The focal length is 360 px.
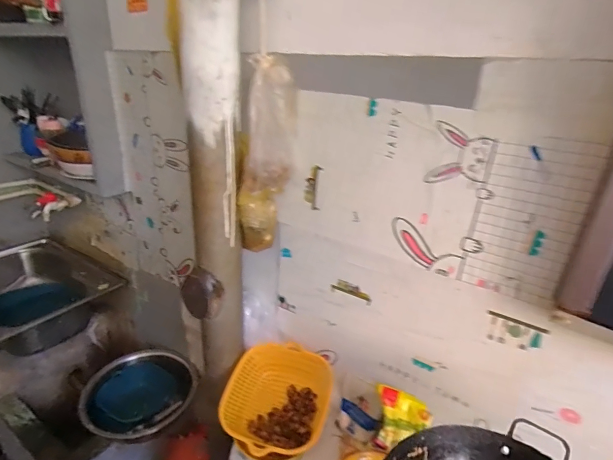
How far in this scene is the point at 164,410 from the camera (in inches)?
48.64

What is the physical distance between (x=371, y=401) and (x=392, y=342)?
185 mm

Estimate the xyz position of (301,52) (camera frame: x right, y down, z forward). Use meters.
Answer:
(-0.011, -0.362, 0.745)

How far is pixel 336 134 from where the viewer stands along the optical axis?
2.418 feet

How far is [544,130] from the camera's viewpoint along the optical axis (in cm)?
55.1

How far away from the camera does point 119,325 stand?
1526mm

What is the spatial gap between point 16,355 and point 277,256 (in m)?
1.114

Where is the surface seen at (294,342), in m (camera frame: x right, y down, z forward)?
(-0.030, 0.289, 0.938)

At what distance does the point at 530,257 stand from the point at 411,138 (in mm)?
283

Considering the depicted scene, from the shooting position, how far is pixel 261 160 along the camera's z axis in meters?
0.712

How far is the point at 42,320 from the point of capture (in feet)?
4.340

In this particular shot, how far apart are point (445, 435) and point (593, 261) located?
1.104ft

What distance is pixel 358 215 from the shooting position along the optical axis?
2.509 ft

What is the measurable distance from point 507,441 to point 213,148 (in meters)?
0.700

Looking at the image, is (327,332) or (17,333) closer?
(327,332)

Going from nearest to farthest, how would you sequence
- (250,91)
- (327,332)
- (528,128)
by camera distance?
(528,128)
(250,91)
(327,332)

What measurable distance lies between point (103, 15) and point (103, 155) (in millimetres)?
413

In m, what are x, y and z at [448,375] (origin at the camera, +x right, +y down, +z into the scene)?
(0.297, 0.305, 0.765)

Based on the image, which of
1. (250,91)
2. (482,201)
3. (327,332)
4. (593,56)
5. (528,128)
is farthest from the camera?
(327,332)

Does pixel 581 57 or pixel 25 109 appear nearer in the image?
pixel 581 57

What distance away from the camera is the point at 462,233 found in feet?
2.151

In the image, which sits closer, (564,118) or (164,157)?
(564,118)

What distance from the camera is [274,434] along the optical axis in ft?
2.753
